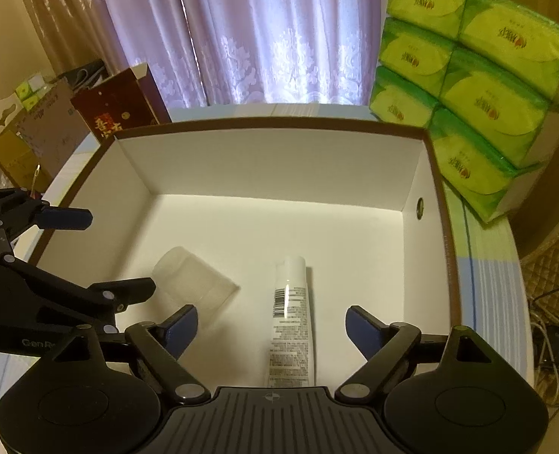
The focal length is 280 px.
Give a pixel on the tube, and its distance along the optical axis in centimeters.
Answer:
[292, 321], 23.1 centimeters

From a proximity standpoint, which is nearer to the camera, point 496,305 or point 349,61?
point 496,305

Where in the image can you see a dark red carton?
[122,106]

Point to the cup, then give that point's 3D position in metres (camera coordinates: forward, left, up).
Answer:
(194, 279), at (0.255, 0.081, -0.049)

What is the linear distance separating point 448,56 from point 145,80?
390 millimetres

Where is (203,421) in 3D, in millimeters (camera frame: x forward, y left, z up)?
(45, 15, -39)

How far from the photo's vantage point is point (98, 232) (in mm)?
278

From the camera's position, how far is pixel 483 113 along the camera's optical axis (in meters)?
0.22

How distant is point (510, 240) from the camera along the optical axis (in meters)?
0.26

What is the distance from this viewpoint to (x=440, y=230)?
169mm

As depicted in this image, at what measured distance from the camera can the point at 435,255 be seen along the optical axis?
0.576ft

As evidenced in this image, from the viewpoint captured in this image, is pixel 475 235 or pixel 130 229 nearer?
pixel 475 235

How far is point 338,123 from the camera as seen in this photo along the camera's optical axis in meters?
0.23

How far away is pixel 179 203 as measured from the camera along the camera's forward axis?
0.35 metres

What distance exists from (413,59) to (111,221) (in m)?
0.43

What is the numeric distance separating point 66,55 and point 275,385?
1993 millimetres

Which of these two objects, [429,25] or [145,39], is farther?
[145,39]

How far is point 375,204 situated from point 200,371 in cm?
25.2

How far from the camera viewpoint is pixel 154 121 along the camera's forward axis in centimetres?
35.6

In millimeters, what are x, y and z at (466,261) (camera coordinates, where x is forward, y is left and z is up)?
(259, -205, -35)
